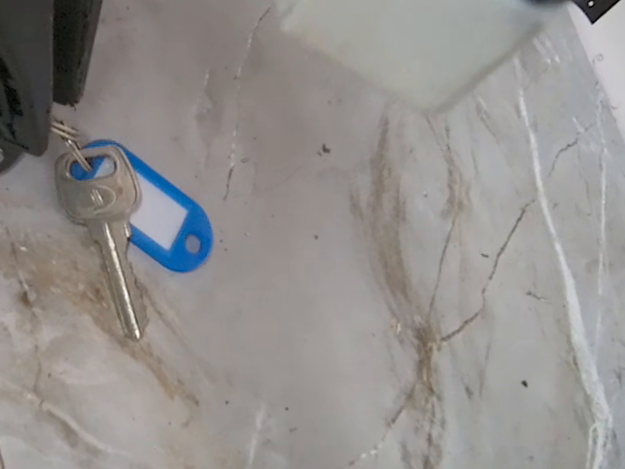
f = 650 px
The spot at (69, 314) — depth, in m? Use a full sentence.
The range from the camera to the spot at (69, 314) is 0.165 meters.
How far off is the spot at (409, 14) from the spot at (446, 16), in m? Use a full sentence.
A straight line from the spot at (446, 16) to the spot at (409, 14) would be 0.004 meters long.
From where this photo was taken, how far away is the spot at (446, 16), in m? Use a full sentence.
From the viewpoint of this photo, the spot at (446, 16) is 0.076 meters away.
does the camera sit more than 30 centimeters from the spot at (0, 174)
no
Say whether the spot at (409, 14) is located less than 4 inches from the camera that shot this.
yes
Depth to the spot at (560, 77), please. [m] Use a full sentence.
The camera is separated from the spot at (560, 77) by 0.390 meters.
